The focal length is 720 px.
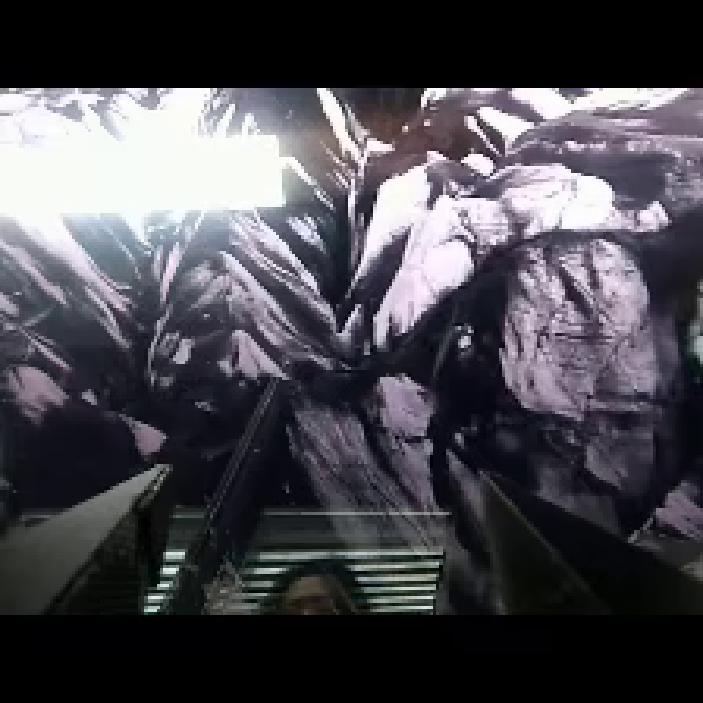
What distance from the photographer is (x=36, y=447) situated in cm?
37.7

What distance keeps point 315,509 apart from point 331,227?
0.146 meters

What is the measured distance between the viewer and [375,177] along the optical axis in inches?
11.14

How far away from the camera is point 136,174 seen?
30.0 centimetres

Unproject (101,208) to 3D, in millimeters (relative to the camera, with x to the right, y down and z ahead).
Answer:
(-88, -78, 310)

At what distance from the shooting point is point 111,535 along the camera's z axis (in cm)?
12.9

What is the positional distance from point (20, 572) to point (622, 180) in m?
0.247

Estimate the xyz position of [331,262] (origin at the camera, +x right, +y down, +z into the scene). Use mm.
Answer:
(10, -54, 303)

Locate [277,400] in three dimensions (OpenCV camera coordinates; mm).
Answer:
(-14, 5, 340)

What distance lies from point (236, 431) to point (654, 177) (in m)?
0.208

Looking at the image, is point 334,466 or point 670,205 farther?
point 334,466

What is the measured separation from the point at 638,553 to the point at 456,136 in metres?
0.193

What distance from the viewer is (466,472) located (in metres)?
0.340

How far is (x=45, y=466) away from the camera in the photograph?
1.252 ft

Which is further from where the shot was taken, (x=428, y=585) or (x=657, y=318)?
(x=428, y=585)

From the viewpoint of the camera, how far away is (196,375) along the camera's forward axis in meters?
0.342

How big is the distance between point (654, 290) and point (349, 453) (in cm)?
14.9

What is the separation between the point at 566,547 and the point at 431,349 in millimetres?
196

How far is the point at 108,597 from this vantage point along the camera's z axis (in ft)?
0.430

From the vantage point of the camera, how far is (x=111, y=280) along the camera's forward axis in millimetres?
325
